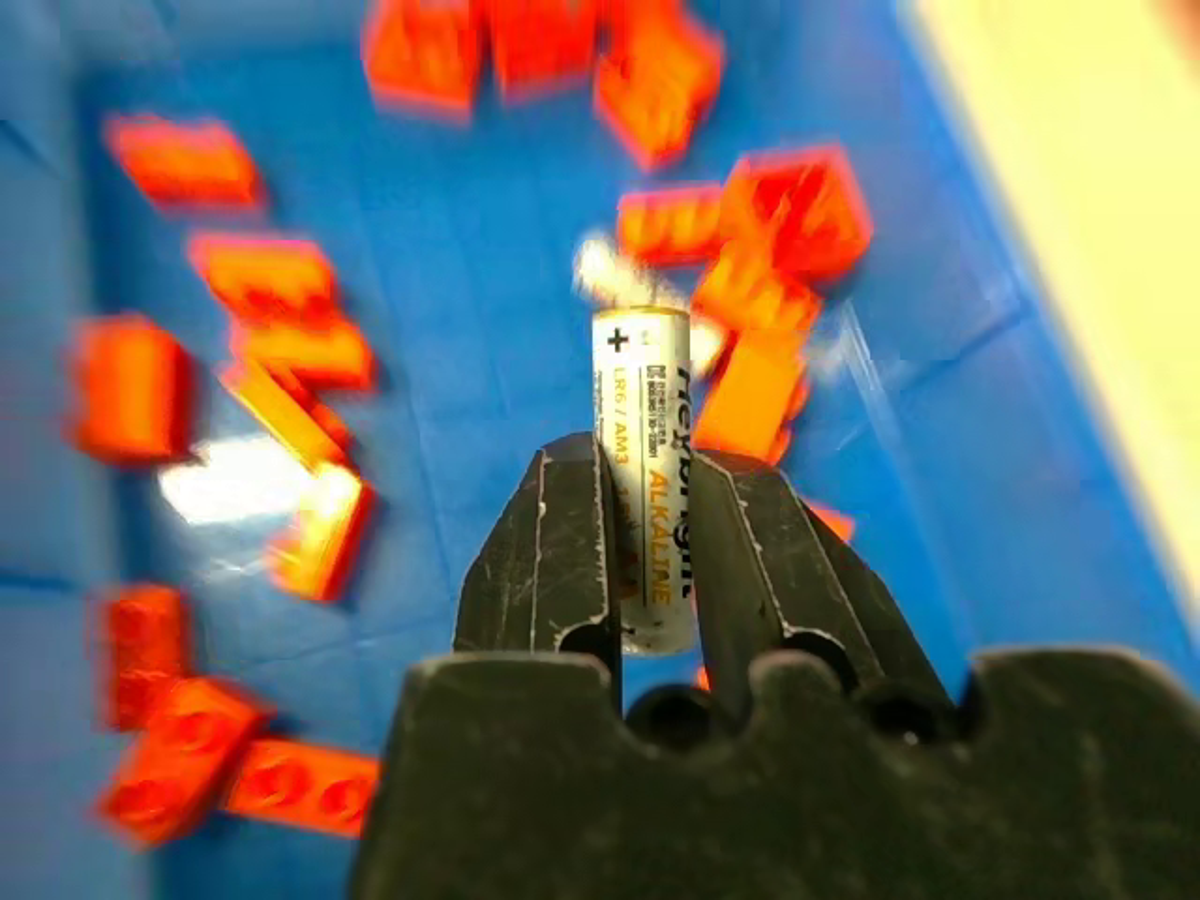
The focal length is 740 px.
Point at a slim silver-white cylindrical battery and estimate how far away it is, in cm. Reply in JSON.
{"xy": [640, 342], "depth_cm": 10.3}
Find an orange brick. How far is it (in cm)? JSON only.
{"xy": [319, 788], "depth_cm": 15.8}
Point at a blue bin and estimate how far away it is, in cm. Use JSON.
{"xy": [957, 524], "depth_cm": 18.4}
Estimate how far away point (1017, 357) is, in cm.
15.7
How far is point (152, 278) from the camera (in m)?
0.199
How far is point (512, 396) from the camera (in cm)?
20.2
